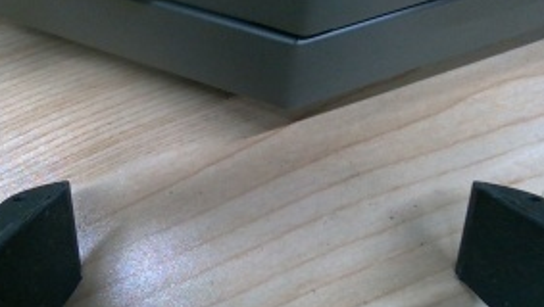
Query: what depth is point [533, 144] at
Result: 6.1 in
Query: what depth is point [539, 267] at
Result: 3.1 in
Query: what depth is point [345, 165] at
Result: 5.8 in
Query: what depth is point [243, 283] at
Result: 4.7 in
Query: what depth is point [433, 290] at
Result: 5.1 in
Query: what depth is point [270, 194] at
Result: 5.4 in
